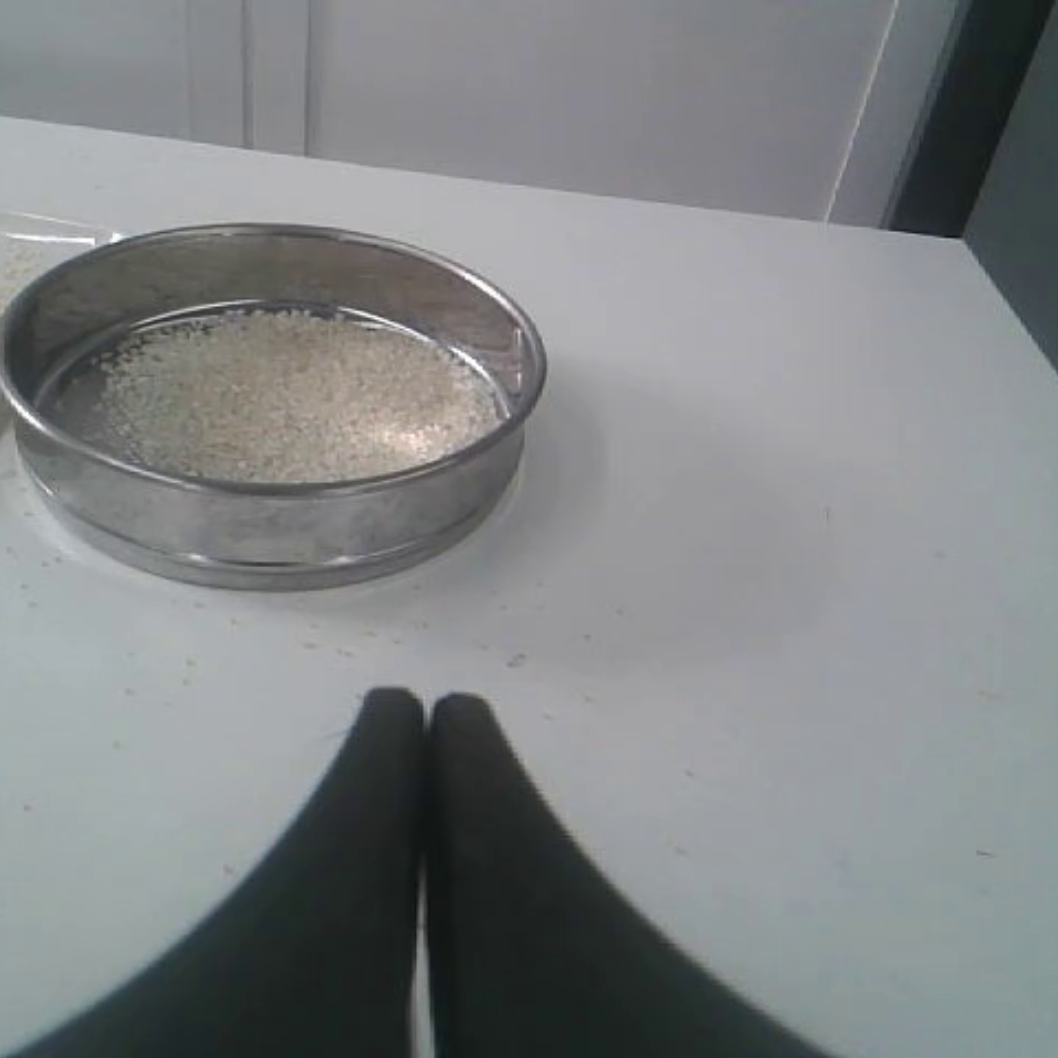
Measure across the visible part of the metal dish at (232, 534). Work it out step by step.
Real span ~ 18.0 cm
Edge pixels: (12, 406), (532, 406)
Span in pixels = 532 - 12 = 520 px
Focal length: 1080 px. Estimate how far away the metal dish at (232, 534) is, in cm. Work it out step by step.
Depth = focal length * real span / span in pixels = 1080 * 18.0 / 520 = 37.4 cm
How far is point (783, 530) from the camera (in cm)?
42.4
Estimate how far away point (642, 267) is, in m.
0.609
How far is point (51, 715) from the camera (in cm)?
32.1
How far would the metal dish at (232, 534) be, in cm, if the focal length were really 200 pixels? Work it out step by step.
Depth = focal length * real span / span in pixels = 200 * 18.0 / 520 = 6.9 cm
